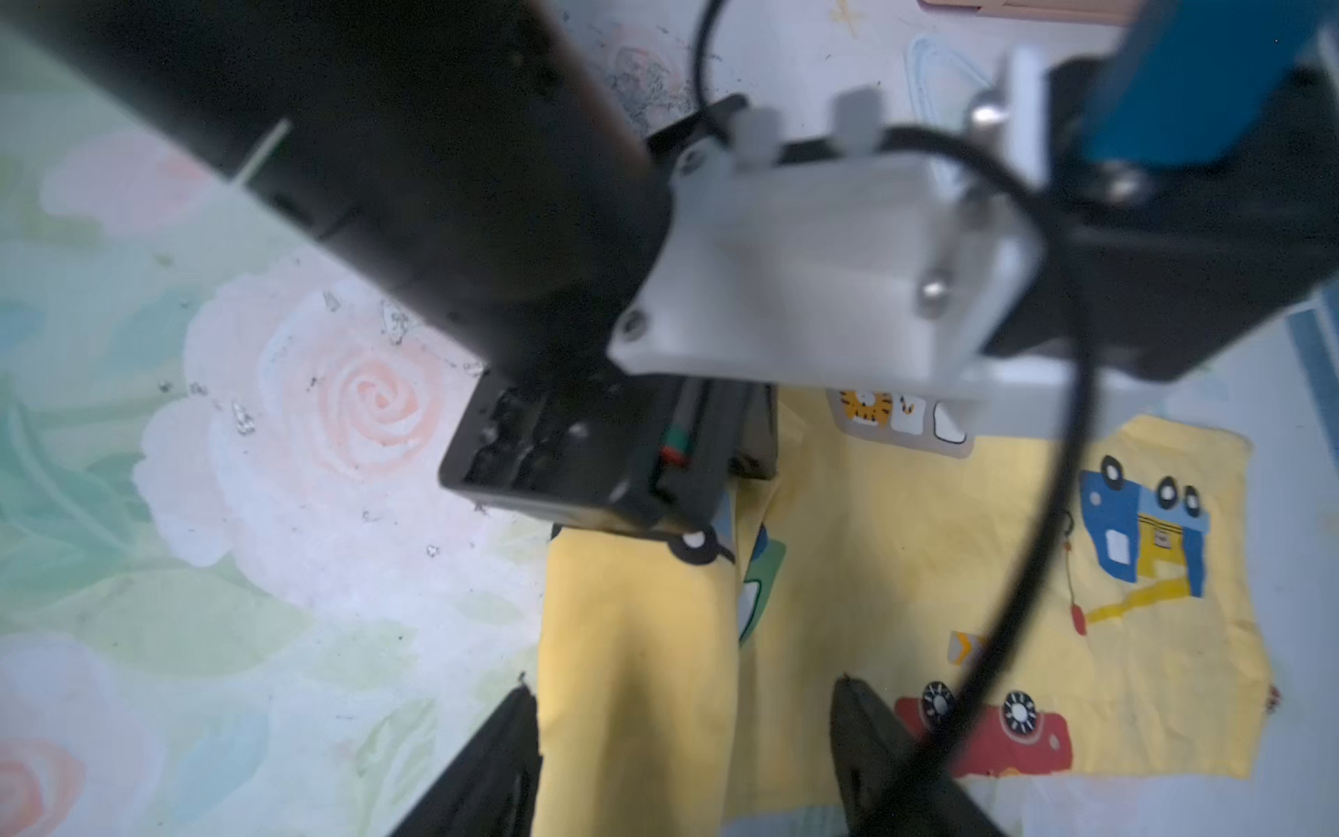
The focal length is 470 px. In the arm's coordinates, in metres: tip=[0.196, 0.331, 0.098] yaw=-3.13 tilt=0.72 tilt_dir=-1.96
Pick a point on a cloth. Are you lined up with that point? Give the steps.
Cloth: at (899, 545)
Going straight down, the gripper lands at: (618, 637)
Gap right in the picture ≈ 0.137 m
Gap up in the picture ≈ 0.025 m
Picture right, in the arm's axes = (cos(yaw), sin(yaw)) = (cos(-3.13), sin(-3.13)) = (-1.000, -0.012)
Picture up, in the arm's axes = (-sin(yaw), cos(yaw)) = (0.012, -1.000)
Move = gap right × picture right + gap up × picture up = 0.137 × (-1.000, -0.012) + 0.025 × (0.012, -1.000) = (-0.137, -0.027) m
New position = tip + move = (0.196, 0.331) + (-0.137, -0.027) = (0.059, 0.304) m
Length of the move = √((-0.137)² + (-0.027)²) = 0.140 m
Lined up (within 0.02 m)? 0.140 ≥ 0.02, so no
